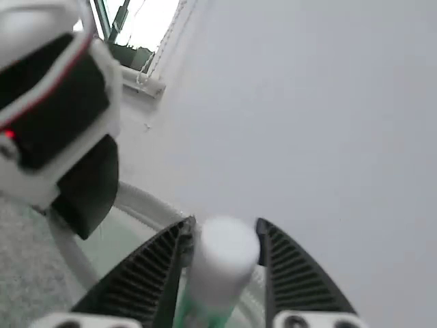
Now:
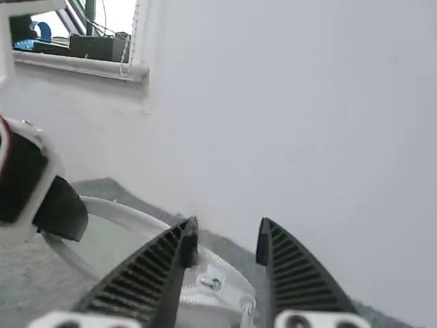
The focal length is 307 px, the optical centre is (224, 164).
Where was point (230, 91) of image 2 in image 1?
[245, 126]
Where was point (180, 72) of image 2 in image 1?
[198, 96]
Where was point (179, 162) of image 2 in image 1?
[170, 187]
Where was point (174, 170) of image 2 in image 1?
[162, 193]
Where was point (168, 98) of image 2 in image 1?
[177, 119]
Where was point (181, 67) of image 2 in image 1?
[201, 92]
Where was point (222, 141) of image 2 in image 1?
[224, 175]
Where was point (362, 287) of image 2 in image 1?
out of view
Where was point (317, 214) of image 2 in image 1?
hidden
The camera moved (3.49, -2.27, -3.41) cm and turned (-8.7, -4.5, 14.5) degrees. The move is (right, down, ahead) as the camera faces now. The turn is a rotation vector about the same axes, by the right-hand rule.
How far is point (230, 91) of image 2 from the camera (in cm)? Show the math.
Same point in image 1: (245, 126)
Lens distortion: small
With the camera's turn undone = (245, 126) rotated by (8.7, 4.5, -14.5) degrees = (254, 70)
Parallax in x = 254 - 230 = 24 px
Pixels from centre = 254 - 224 = 30 px
Depth = (focal length * move right - pixels from centre * move ahead) / parallax = (307 * 3.49 - 30 * (-3.41)) / 24 = (1071.43 - (-102.3)) / 24 = 1173.73 / 24 = 48.9 cm
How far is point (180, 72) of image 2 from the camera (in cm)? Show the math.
Same point in image 1: (198, 96)
Lens distortion: small
With the camera's turn undone = (198, 96) rotated by (8.7, 4.5, -14.5) degrees = (198, 52)
Parallax in y = 52 - 72 = -20 px
Pixels from centre = 52 - 164 = -112 px
Depth = (focal length * move down - pixels from centre * move ahead) / parallax = (307 * (-2.27) - (-112) * (-3.41)) / (-20) = (-696.89 - 381.92) / (-20) = -1078.81 / (-20) = 53.9 cm
